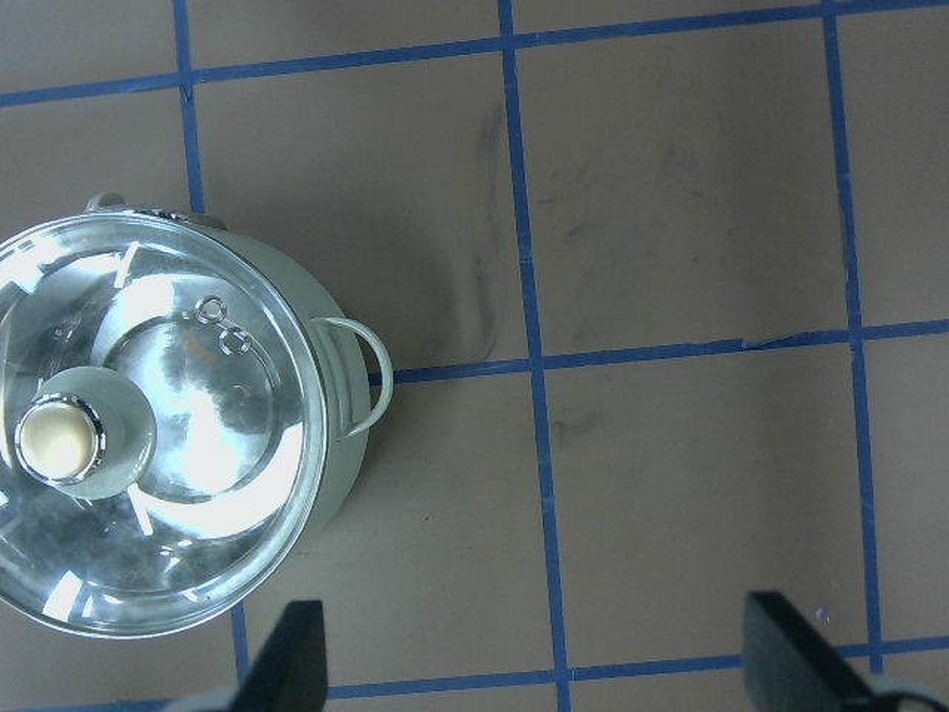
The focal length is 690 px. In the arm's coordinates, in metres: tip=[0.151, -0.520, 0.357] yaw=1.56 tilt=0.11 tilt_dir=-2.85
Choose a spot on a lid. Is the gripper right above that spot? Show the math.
Lid: at (120, 441)
Going straight down, the gripper lands at: (511, 439)
Error right in the picture ≈ -0.197 m
Error up in the picture ≈ 0.022 m
Picture right, in the arm's axes = (cos(yaw), sin(yaw)) = (cos(1.56), sin(1.56)) = (0.011, 1.000)
Picture up, in the arm's axes = (-sin(yaw), cos(yaw)) = (-1.000, 0.011)
Move = error right * picture right + error up * picture up = -0.197 * (0.011, 1.000) + 0.022 * (-1.000, 0.011) = (-0.024, -0.197) m
Target = tip + move = (0.151, -0.520) + (-0.024, -0.197) = (0.127, -0.717) m
Length of the move = sqrt((-0.024)^2 + (-0.197)^2) = 0.198 m
Lined up (within 0.02 m)? 0.198 >= 0.02, so no
